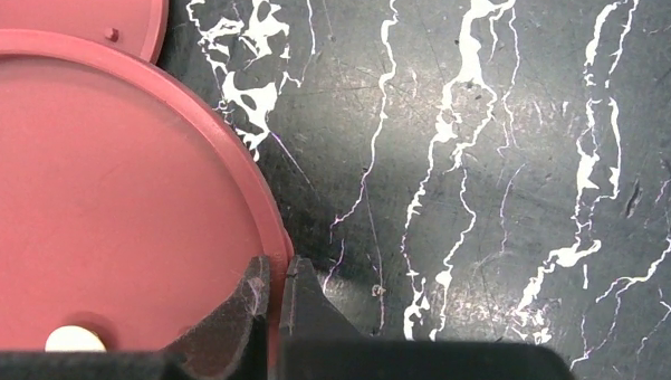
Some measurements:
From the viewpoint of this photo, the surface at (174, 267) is 14.9 centimetres away.
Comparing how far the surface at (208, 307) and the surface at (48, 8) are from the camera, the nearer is the surface at (208, 307).
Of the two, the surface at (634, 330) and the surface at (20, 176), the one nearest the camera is the surface at (20, 176).
